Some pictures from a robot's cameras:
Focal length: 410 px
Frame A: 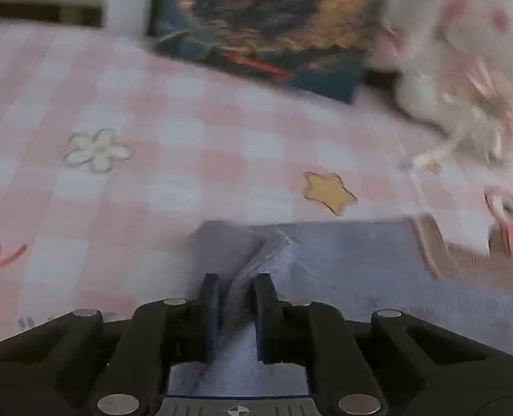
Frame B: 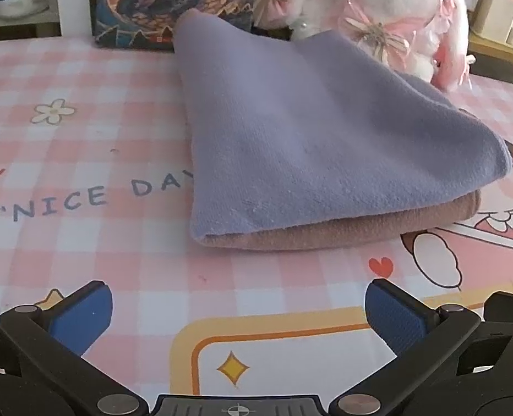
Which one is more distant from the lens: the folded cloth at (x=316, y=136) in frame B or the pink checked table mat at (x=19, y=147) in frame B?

The pink checked table mat.

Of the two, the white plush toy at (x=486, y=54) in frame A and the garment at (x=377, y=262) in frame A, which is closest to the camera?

The garment.

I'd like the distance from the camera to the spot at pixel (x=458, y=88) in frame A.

301 mm.

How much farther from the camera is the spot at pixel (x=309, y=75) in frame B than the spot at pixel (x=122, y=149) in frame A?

79 mm.

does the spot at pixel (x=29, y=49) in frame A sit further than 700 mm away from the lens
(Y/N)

N.

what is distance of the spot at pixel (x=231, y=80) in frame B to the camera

252 mm.

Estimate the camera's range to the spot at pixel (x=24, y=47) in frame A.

271 mm.

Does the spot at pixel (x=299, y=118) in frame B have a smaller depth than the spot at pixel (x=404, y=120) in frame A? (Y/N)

Y.

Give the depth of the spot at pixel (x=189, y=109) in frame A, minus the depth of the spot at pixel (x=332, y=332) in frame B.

57 mm.

